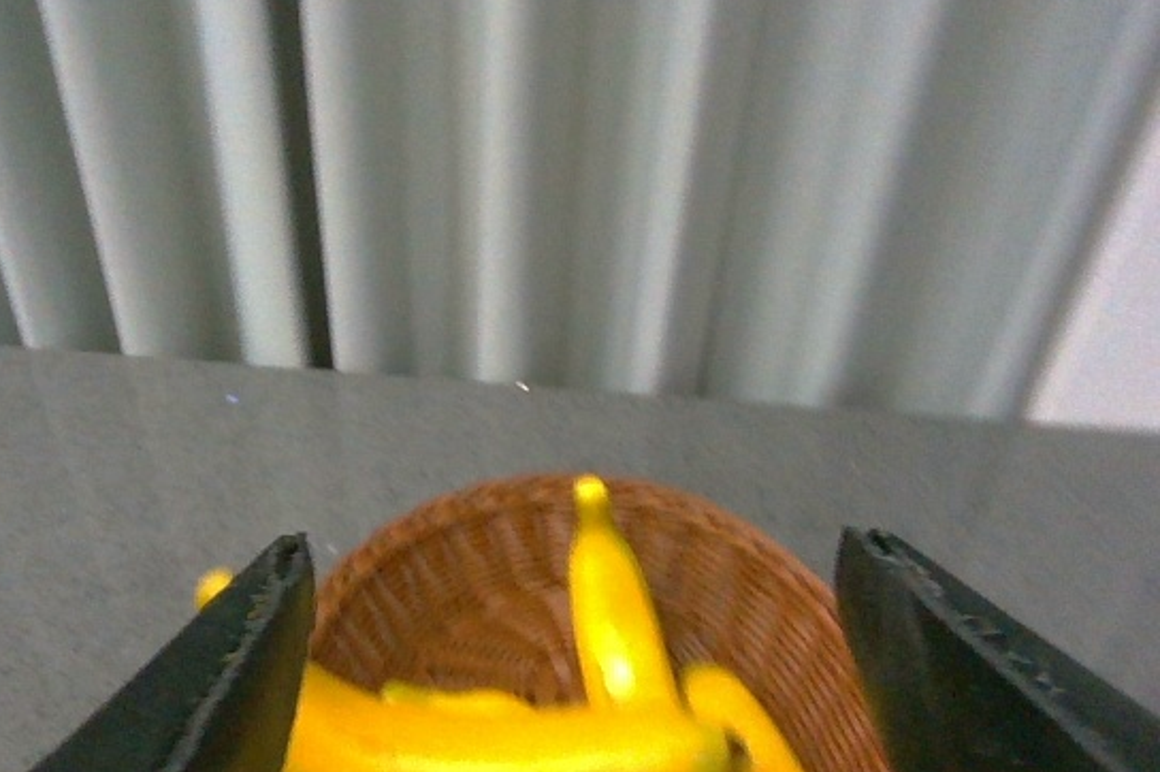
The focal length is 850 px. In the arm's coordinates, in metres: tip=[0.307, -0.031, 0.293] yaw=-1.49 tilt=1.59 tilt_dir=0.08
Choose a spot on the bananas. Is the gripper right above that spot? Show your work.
Bananas: pixel (606, 724)
Spot straight below the gripper: below the picture
Gap right in the picture ≈ 0.039 m
Gap up in the picture ≈ 0.136 m
Picture right, in the arm's axes = (cos(yaw), sin(yaw)) = (cos(-1.49), sin(-1.49)) = (0.081, -0.997)
Picture up, in the arm's axes = (-sin(yaw), cos(yaw)) = (0.997, 0.081)
Move = gap right · picture right + gap up · picture up = 0.039 · (0.081, -0.997) + 0.136 · (0.997, 0.081) = (0.139, -0.028) m
New position = tip + move = (0.307, -0.031) + (0.139, -0.028) = (0.446, -0.059) m
Distance to move = √(0.139² + (-0.028)²) = 0.142 m
Lined up (within 0.02 m)? 0.142 ≥ 0.02, so no
